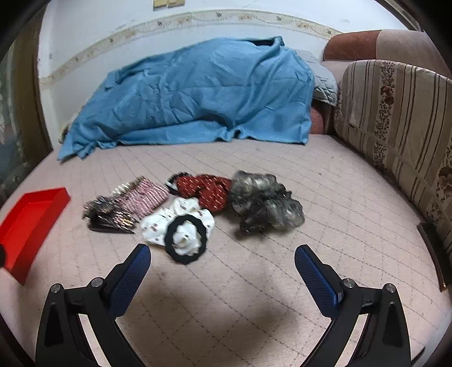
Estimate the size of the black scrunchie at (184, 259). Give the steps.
Physical size: about 5.2 cm
Opposite edges: (169, 255), (202, 222)
Size in the image = sqrt((202 - 169)^2 + (255 - 222)^2) = 47 px
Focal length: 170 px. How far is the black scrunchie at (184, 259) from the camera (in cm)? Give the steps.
Distance from the camera = focal length * physical size / size in the image = 170 * 5.2 / 47 = 18.8 cm
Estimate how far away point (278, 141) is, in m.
0.469
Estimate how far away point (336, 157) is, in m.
0.399
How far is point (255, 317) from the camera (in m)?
0.132
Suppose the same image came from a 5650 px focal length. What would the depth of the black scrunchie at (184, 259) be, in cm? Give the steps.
Distance from the camera = focal length * physical size / size in the image = 5650 * 5.2 / 47 = 625.1 cm
